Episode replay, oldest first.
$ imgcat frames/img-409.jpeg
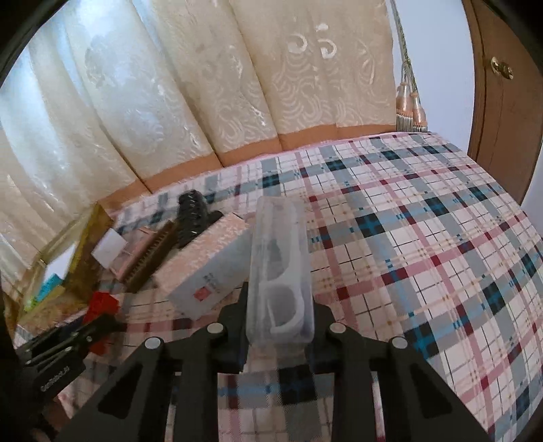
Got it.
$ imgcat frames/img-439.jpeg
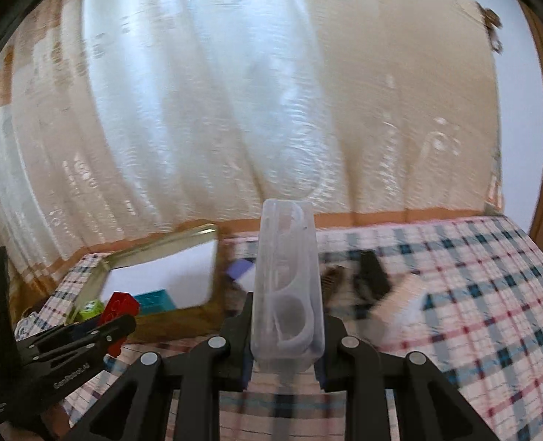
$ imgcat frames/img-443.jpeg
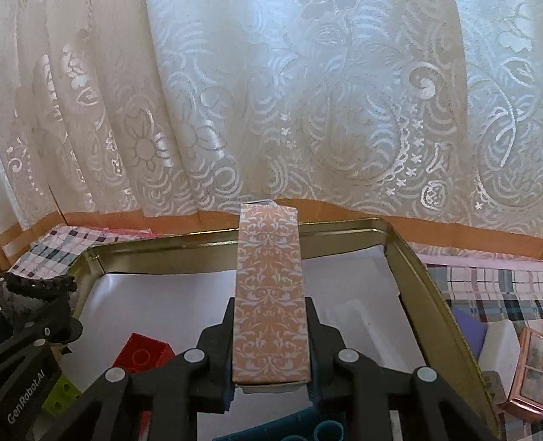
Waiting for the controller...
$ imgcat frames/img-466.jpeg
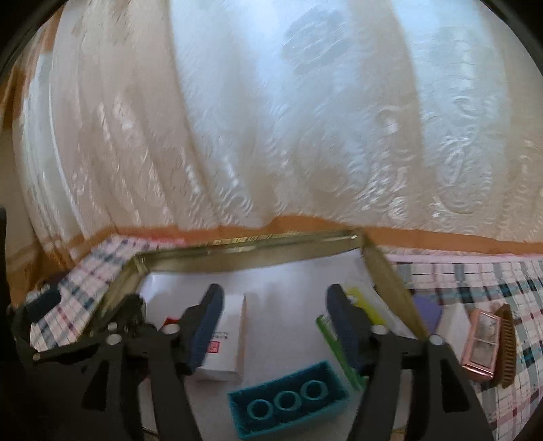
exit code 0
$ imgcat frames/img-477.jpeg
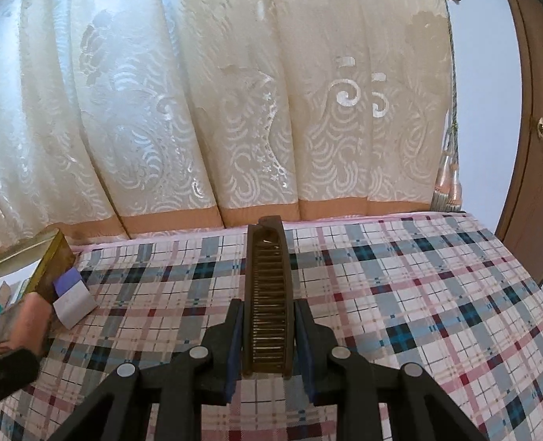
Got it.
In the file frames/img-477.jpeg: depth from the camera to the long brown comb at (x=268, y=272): 12.9 cm.
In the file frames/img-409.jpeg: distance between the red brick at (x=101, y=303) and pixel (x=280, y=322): 17.9 cm.
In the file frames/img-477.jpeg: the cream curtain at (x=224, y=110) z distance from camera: 23.4 cm.
